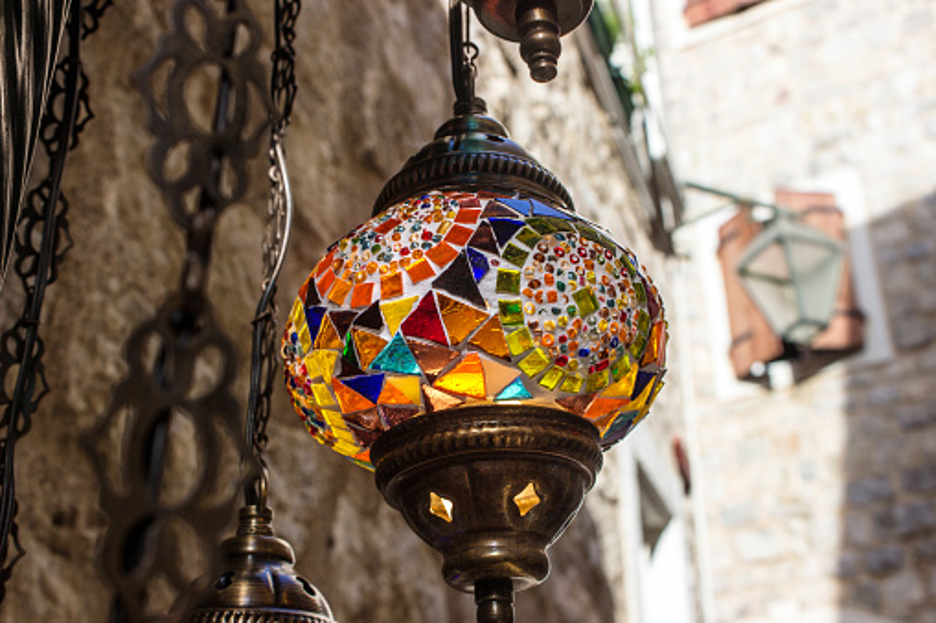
<question>How far would I have to move to get from the colorful glass lampshade @ (471, 318) to point (434, 381) in a straight line in centimetres?</question>
<answer>About 3.3 cm</answer>
<question>Is the colorful glass lampshade @ (471, 318) less than 200 cm out from the lens?</question>
<answer>Yes</answer>
<question>the lamp's lower brass collar @ (490, 486) further than 30 cm from cam</question>
<answer>Yes</answer>
<question>How far off is point (392, 401) from the lamp's lower brass collar @ (490, 486) in centimetres?</question>
<answer>About 5.9 cm</answer>
<question>Which has the larger depth value, point (39, 8) or point (260, 521)?</question>
<answer>Point (260, 521)</answer>
